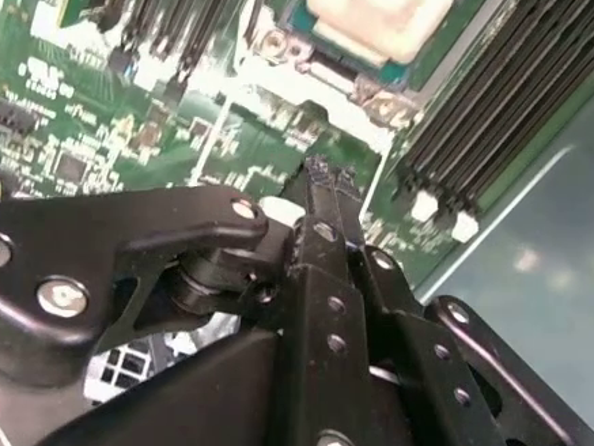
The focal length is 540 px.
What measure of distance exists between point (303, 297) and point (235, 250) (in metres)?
0.023

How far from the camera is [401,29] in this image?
182mm

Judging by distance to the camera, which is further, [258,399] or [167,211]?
[167,211]

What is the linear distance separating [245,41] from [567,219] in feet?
0.428

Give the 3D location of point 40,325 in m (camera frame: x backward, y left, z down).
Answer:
(-0.063, 0.031, 0.012)

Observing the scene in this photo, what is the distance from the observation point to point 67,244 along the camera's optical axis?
78mm

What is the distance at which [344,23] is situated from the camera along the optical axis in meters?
0.181

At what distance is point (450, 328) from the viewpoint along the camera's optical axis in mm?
113

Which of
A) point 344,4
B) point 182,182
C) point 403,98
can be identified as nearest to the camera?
point 344,4

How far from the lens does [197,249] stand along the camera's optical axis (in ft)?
0.337

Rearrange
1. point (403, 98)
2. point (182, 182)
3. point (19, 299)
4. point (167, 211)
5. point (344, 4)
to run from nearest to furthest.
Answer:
point (19, 299)
point (167, 211)
point (344, 4)
point (403, 98)
point (182, 182)

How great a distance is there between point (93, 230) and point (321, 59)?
0.129 meters

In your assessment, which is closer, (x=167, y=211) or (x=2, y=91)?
(x=167, y=211)

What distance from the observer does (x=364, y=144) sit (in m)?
0.215

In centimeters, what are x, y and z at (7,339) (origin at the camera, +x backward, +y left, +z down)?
(-6.3, 3.5, 1.4)

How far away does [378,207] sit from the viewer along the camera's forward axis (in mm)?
232

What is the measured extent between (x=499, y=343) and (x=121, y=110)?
15.9 centimetres

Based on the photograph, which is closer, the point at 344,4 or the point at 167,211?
the point at 167,211

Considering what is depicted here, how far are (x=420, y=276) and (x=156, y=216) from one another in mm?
180

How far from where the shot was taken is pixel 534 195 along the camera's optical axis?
21.4 centimetres

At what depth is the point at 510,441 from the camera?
0.336 ft

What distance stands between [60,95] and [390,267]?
146 mm

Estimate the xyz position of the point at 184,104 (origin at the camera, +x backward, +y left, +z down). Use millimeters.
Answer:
(-205, 43, -45)
